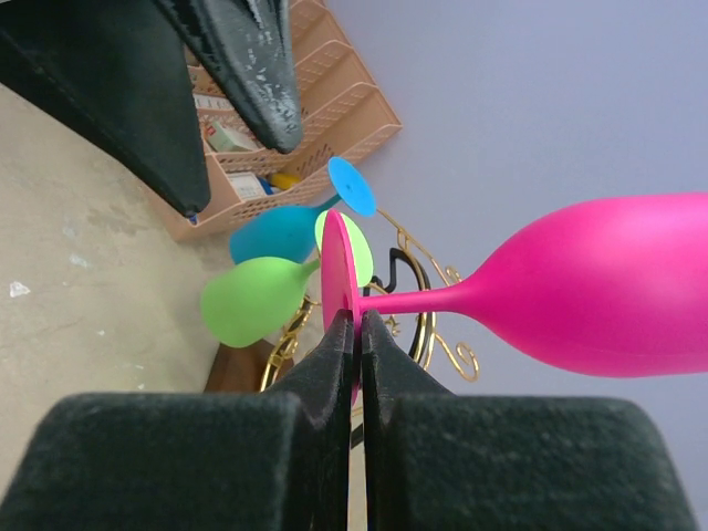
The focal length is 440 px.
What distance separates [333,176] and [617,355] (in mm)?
334

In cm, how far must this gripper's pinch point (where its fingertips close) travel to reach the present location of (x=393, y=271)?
35.9

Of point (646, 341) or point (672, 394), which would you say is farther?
point (672, 394)

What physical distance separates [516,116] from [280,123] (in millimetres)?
660

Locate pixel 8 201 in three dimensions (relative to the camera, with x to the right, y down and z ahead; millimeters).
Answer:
(-371, -73, 451)

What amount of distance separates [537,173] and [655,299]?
1.950ft

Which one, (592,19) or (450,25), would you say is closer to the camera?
(592,19)

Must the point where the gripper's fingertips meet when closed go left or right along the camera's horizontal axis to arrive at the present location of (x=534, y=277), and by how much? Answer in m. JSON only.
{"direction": "right", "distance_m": 0.067}

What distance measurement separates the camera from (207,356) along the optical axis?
549 mm

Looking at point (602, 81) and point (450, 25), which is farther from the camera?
point (450, 25)

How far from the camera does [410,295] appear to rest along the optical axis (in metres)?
0.171

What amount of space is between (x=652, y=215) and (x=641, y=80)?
57.5 cm

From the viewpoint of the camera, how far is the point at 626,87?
0.611 m

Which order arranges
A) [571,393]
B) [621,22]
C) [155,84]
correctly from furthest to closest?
[571,393]
[621,22]
[155,84]

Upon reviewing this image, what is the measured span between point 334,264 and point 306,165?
714 millimetres

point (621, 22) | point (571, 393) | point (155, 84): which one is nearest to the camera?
point (155, 84)

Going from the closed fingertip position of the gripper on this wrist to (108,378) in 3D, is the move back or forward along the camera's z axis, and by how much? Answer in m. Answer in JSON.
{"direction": "forward", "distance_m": 0.293}

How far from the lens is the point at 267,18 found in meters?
0.124

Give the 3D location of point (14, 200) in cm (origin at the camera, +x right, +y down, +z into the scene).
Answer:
(-36.9, -7.5, 45.7)

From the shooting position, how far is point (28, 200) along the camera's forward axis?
1.532 ft

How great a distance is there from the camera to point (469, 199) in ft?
2.467

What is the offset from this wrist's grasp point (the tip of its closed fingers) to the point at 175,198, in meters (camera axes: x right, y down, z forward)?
(-0.061, -0.040, -0.004)

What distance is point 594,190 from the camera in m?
0.669

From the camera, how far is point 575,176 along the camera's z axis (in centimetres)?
67.5

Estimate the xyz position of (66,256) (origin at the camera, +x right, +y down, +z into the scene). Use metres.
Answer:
(-0.323, -0.017, 0.470)

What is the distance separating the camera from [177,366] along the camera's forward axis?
510 mm

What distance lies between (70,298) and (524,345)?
0.465 metres
